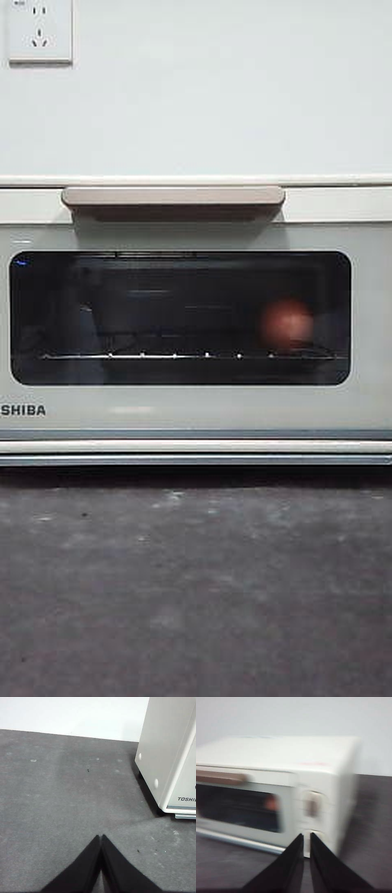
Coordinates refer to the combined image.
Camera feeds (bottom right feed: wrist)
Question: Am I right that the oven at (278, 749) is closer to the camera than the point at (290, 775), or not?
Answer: nope

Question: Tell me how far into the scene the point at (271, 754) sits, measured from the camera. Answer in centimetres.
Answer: 34.4

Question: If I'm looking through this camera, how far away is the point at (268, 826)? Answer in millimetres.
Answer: 356

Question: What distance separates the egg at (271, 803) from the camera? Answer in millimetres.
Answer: 324

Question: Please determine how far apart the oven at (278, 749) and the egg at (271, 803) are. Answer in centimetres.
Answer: 11.2

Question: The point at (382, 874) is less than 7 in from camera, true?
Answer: nope

